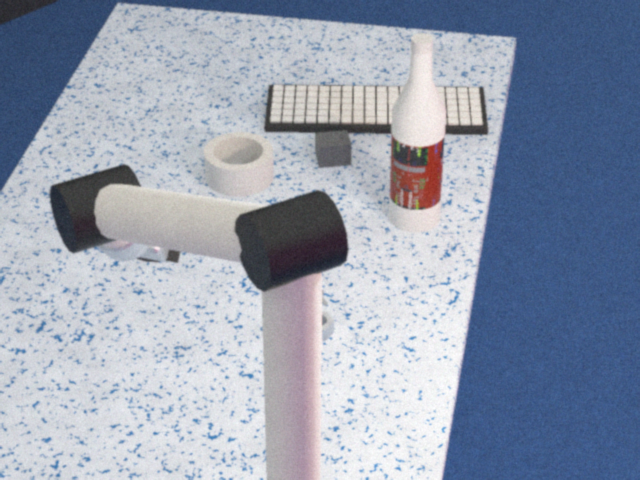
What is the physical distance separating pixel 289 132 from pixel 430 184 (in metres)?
0.35

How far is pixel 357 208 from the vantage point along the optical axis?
90.12 inches

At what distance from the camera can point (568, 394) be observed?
3216 mm

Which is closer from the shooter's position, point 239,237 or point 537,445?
point 239,237

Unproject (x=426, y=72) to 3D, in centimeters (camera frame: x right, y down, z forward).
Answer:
(14.7, -23.0, 210.7)

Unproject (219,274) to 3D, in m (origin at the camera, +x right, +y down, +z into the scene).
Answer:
(-0.142, 0.049, 2.161)

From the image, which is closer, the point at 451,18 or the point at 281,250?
the point at 281,250

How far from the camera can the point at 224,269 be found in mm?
2170

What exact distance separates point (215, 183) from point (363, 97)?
1.103 ft

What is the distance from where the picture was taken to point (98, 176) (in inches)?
58.23

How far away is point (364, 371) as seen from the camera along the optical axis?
2.00 metres

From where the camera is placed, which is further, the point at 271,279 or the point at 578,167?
the point at 578,167

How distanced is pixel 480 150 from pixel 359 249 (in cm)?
32.4

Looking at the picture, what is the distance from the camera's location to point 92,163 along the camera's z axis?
2388mm

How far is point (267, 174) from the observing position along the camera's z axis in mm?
2320

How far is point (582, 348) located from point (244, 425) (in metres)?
1.57

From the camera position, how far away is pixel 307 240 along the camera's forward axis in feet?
4.24
